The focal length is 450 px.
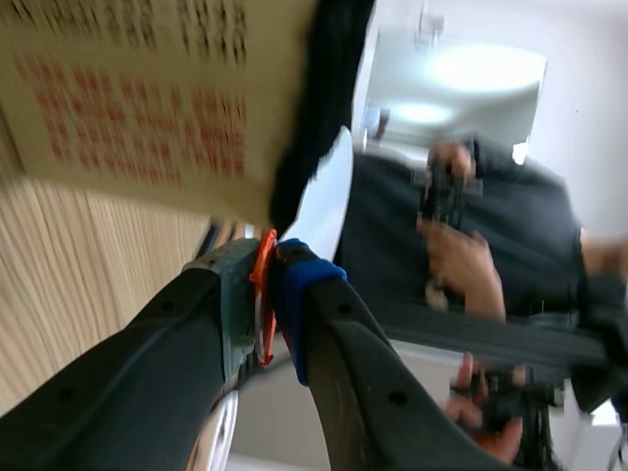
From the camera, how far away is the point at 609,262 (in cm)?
97.4

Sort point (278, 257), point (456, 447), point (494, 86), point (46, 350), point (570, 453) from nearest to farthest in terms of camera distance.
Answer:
point (456, 447)
point (278, 257)
point (46, 350)
point (570, 453)
point (494, 86)

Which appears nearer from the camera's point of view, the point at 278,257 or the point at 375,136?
the point at 278,257

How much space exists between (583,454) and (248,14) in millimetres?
2980

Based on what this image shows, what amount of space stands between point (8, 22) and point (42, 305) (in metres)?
0.121

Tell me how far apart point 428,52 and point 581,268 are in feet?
6.585

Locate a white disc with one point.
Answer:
[322, 202]

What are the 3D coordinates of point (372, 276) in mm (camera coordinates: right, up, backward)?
(116, -81, -893)

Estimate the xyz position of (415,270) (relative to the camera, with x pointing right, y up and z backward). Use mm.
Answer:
(206, -71, -907)

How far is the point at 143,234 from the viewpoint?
0.286 m

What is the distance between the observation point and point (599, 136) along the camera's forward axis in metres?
2.512

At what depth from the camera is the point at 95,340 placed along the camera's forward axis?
9.85 inches

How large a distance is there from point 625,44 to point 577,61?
25.6 centimetres

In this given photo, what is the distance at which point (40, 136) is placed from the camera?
0.151 metres

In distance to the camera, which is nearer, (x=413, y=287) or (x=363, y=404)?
(x=363, y=404)

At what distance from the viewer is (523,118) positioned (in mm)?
2610

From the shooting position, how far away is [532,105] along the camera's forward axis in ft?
8.412

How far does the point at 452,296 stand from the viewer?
0.818m
